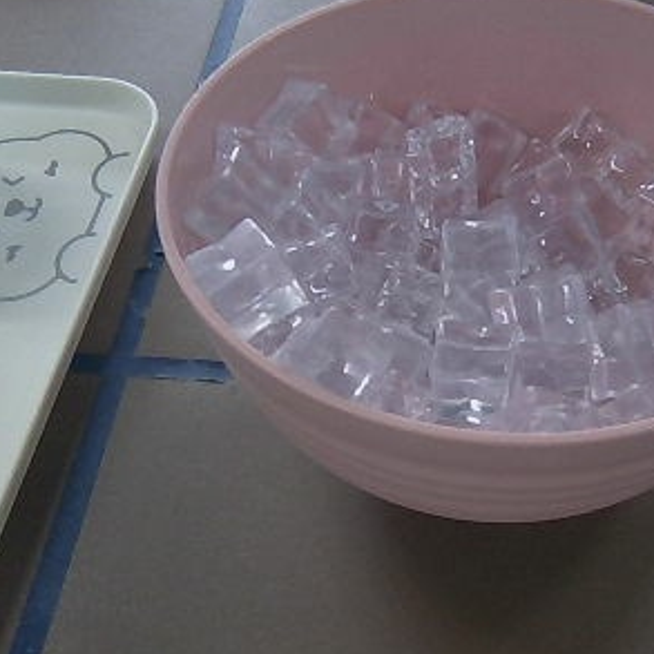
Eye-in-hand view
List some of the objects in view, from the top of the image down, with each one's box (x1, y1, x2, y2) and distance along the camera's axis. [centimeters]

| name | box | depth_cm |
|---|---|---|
| clear ice cube | [257, 78, 355, 156] | 33.9 |
| clear ice cube | [469, 109, 529, 205] | 37.3 |
| clear ice cube | [406, 114, 478, 232] | 36.0 |
| clear ice cube | [440, 217, 522, 324] | 33.8 |
| clear ice cube | [185, 219, 308, 342] | 27.7 |
| clear ice cube | [281, 232, 357, 301] | 30.4 |
| clear ice cube | [373, 261, 444, 337] | 31.8 |
| clear ice cube | [489, 275, 594, 344] | 30.8 |
| clear ice cube | [275, 306, 393, 400] | 27.4 |
| clear ice cube | [429, 319, 513, 426] | 28.2 |
| clear ice cube | [362, 326, 431, 420] | 27.5 |
| clear ice cube | [502, 339, 598, 433] | 28.4 |

